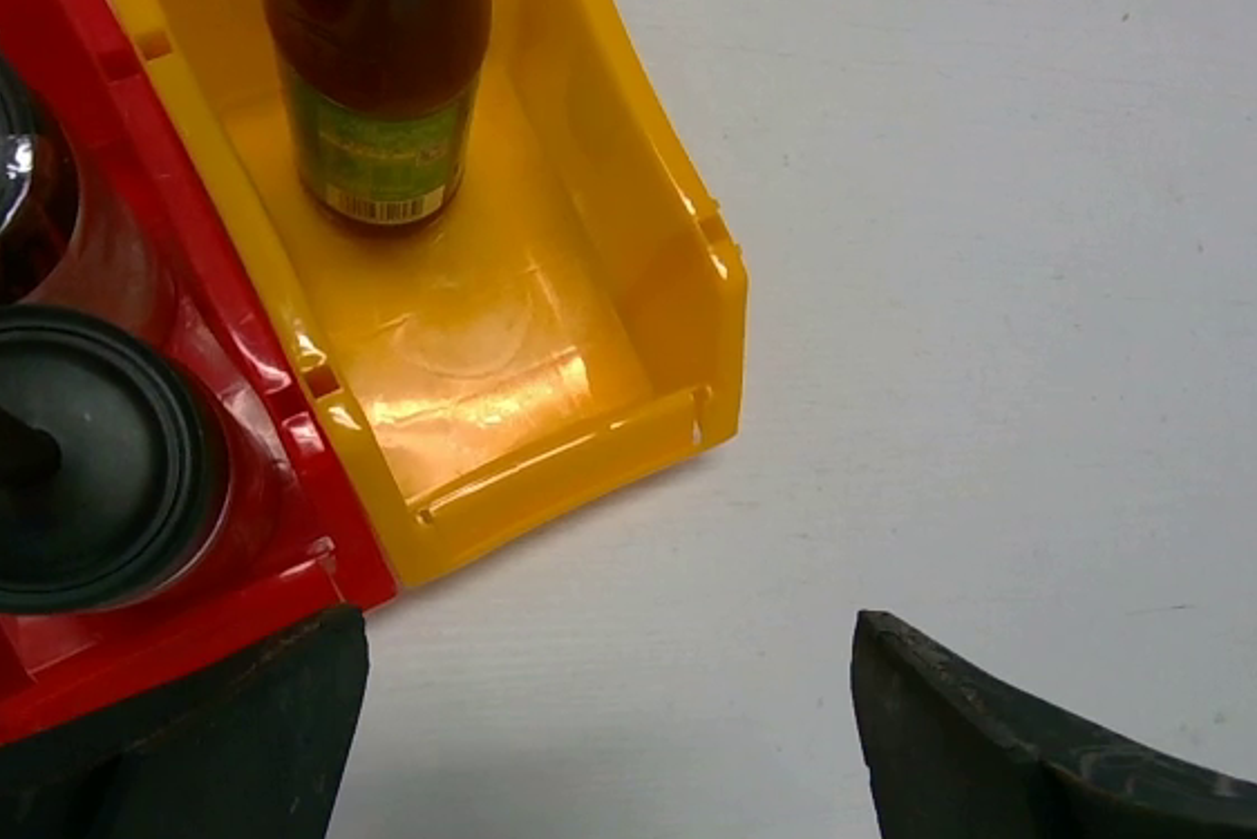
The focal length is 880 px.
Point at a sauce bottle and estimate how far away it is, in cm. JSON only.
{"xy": [381, 59], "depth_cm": 19.6}
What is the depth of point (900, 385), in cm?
34.4
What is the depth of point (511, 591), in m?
0.303
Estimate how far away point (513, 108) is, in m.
0.305
